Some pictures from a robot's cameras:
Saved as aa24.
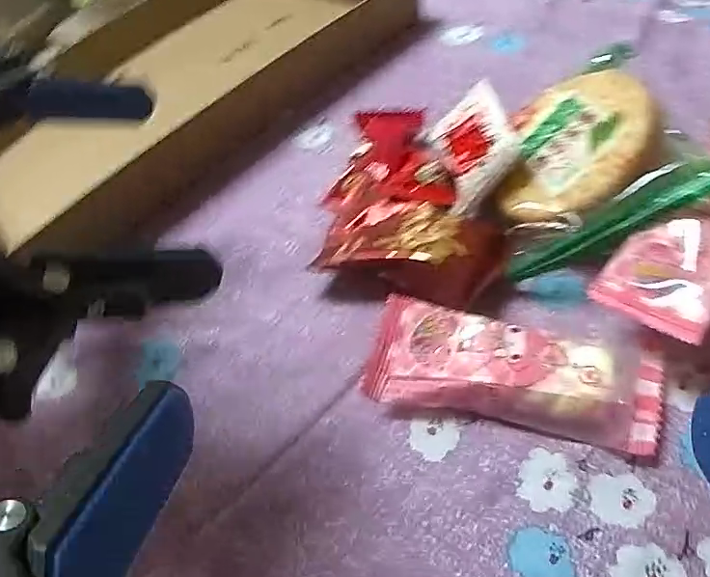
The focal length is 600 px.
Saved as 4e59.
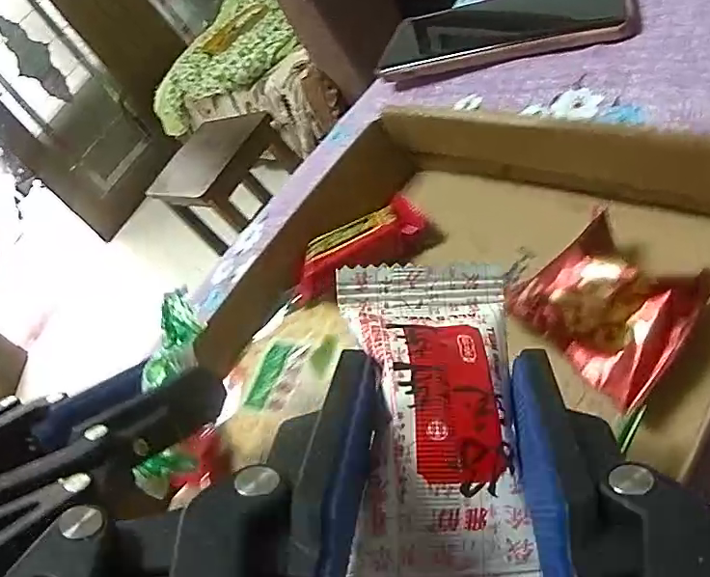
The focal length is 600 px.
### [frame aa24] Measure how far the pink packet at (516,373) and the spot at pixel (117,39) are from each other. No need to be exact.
roughly 0.41 m

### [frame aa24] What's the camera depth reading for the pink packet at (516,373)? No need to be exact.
It's 0.18 m away.

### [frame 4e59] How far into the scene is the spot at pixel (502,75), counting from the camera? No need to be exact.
The spot at pixel (502,75) sits about 0.31 m away.

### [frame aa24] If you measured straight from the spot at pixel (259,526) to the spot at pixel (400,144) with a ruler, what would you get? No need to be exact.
approx 0.17 m

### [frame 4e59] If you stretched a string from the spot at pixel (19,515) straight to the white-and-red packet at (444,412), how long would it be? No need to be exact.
About 0.10 m.

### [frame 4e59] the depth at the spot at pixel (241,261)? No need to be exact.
About 0.35 m.

